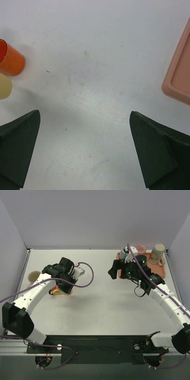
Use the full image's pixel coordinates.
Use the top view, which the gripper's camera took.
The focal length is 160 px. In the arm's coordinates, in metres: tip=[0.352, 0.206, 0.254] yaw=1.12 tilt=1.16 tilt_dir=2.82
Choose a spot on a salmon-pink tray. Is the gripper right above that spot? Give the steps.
Salmon-pink tray: at (183, 83)
Going straight down, the gripper lands at: (114, 128)
Offset right in the picture ~ 0.161 m
Offset up in the picture ~ 0.097 m
Picture right, in the arm's axes = (cos(yaw), sin(yaw)) = (cos(1.12), sin(1.12)) = (0.436, 0.900)
Picture up, in the arm's axes = (-sin(yaw), cos(yaw)) = (-0.900, 0.436)
Move = offset right * picture right + offset up * picture up = 0.161 * (0.436, 0.900) + 0.097 * (-0.900, 0.436) = (-0.017, 0.187) m
New position = tip + move = (0.352, 0.206) + (-0.017, 0.187) = (0.335, 0.393) m
Distance to move = sqrt((-0.017)**2 + 0.187**2) = 0.188 m
Lined up (within 0.02 m)? 0.188 >= 0.02, so no
